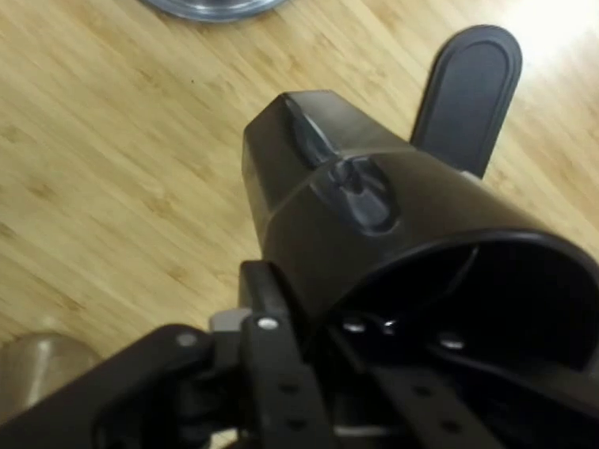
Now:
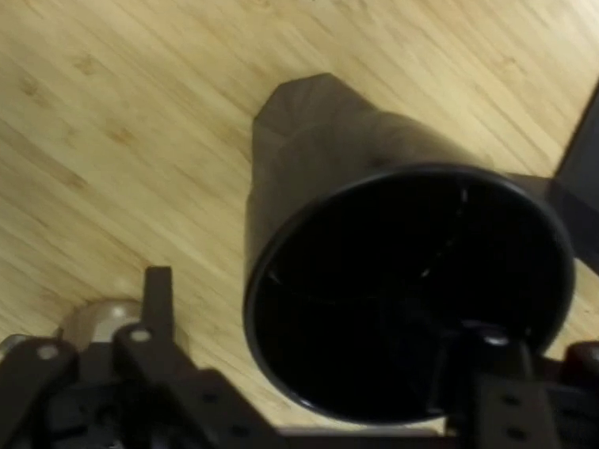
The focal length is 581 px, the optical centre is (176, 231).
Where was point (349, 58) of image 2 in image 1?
[224, 126]
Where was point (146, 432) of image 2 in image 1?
on the gripper
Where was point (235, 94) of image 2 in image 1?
[136, 156]
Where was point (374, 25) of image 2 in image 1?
[240, 102]
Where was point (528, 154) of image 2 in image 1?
hidden
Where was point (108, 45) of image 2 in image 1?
[30, 118]
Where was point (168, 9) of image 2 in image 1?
[78, 89]
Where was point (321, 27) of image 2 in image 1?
[200, 103]
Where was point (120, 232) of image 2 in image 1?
[44, 273]
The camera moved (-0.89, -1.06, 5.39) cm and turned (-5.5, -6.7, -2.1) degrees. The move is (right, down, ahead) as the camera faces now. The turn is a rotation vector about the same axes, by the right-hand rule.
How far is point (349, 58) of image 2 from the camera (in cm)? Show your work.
In image 1: (224, 126)
Lens distortion: small
Without the rotation = (224, 126) rotated by (5.5, 6.7, 2.1) degrees = (300, 68)
Disparity in x = 300 - 349 = -49 px
Pixels from centre = 300 - 176 = 124 px
Depth = (focal length * move right - pixels from centre * move ahead) / disparity = (581 * (-0.89) - 124 * 5.39) / (-49) = (-517.09 - 668.36) / (-49) = -1185.45 / (-49) = 24.2 cm
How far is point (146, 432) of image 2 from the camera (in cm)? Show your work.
In image 1: it moves with the camera, so can't triangulate
Depth by eye ~ 10.9 cm
